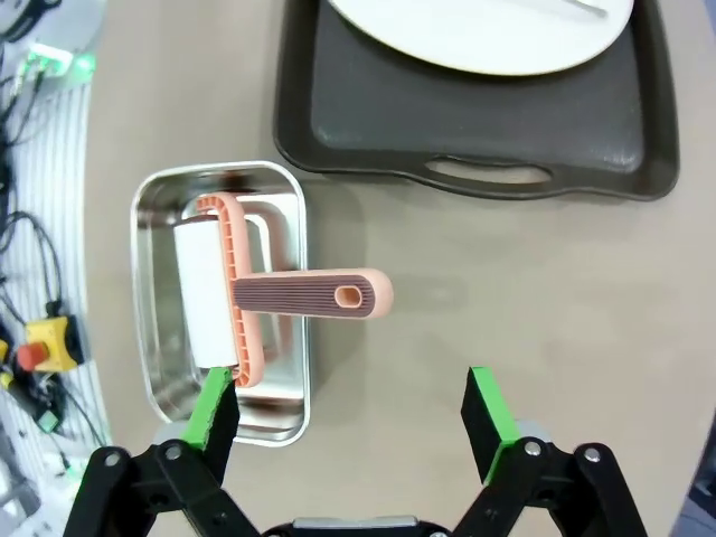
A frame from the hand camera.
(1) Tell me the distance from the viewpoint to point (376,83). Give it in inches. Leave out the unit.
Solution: 10.4
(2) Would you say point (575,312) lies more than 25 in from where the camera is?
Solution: no
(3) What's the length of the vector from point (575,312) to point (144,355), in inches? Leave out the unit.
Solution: 12.2
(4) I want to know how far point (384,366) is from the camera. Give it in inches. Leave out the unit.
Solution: 11.4
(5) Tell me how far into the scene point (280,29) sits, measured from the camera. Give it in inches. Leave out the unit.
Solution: 10.8
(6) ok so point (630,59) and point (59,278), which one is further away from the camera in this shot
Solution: point (59,278)
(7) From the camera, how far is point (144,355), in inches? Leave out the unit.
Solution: 10.2
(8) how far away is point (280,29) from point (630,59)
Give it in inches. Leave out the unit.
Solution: 10.8
